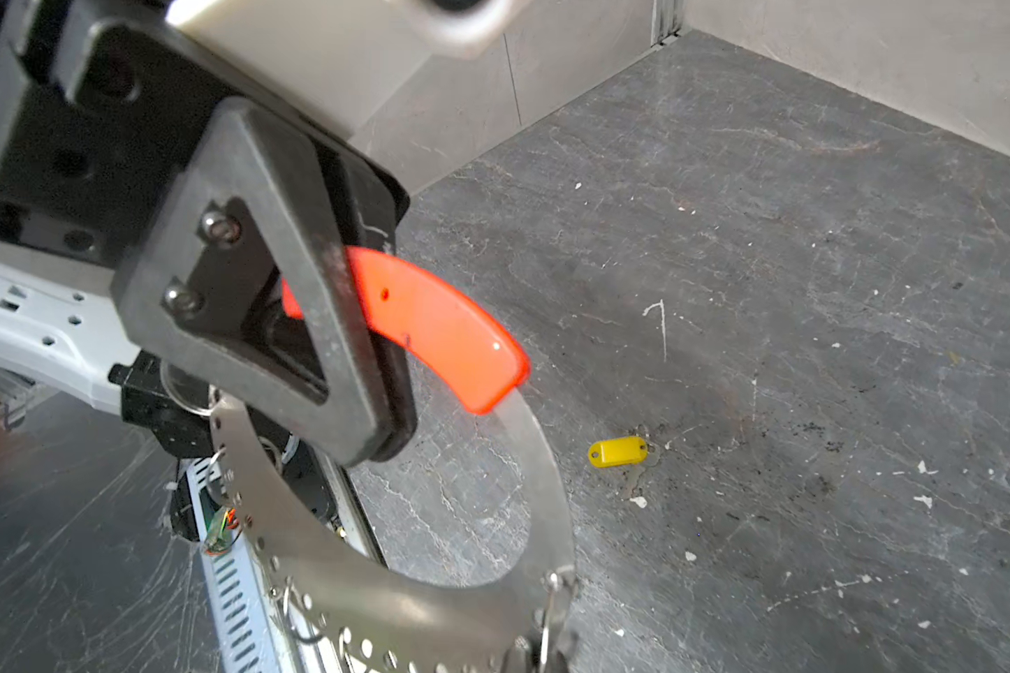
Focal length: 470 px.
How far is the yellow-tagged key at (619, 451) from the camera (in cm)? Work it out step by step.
True span ≈ 4.7 cm
Edge pixels: (590, 455), (647, 448)
Apparent span = √((647 − 590)² + (455 − 448)²) = 57 px
Distance from the camera = focal length × true span / apparent span = 470 × 4.7 / 57 = 38.8 cm
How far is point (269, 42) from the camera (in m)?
0.111
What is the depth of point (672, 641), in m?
0.318
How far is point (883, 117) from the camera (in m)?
0.537
